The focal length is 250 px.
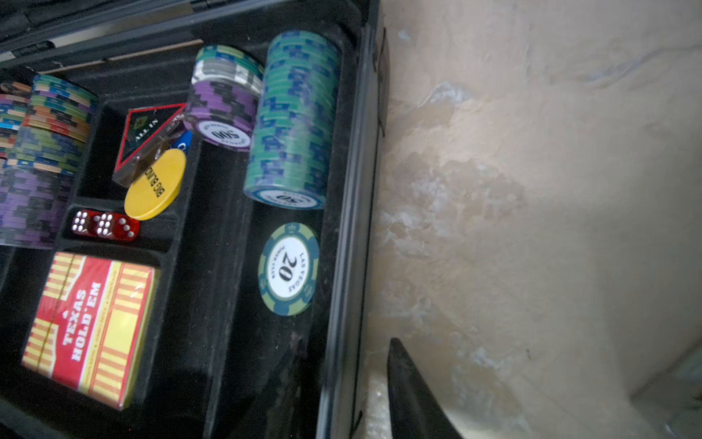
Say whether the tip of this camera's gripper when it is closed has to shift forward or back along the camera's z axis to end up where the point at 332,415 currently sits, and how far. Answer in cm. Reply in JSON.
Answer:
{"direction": "back", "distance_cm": 2.1}

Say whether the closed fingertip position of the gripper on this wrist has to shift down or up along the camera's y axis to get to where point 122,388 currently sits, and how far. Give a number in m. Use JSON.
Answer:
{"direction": "down", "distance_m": 0.032}

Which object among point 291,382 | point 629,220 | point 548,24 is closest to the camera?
point 291,382

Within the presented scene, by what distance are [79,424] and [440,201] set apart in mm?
210

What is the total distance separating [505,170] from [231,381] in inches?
6.30

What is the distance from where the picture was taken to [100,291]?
0.15m

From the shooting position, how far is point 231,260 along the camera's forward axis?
0.434 feet

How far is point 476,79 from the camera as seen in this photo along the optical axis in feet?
0.43

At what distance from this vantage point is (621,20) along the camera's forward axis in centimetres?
11.7

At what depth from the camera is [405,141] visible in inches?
5.32

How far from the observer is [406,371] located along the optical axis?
3.10 inches

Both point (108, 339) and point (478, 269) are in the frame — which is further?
point (108, 339)

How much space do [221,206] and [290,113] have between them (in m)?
0.07

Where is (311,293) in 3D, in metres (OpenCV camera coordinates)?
(-0.015, 0.030, 0.104)

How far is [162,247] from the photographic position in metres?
0.15

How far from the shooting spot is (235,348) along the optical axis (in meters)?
0.12

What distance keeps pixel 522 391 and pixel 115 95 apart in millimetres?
302

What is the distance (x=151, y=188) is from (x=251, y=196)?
0.09m

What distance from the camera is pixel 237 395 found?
11.8cm

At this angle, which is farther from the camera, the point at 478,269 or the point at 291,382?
the point at 478,269

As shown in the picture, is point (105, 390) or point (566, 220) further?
point (105, 390)

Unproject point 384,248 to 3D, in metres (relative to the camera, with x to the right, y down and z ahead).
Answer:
(0.019, 0.015, 0.127)

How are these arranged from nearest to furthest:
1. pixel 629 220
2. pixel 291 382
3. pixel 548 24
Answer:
pixel 291 382 → pixel 629 220 → pixel 548 24

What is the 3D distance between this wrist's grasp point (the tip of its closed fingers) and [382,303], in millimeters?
34

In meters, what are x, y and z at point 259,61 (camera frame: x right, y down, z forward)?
(-0.047, -0.079, 0.134)

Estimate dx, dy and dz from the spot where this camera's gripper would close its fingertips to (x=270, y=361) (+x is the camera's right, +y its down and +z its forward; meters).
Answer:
(-0.037, 0.014, 0.024)

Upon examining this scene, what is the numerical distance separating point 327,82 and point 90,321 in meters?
0.18
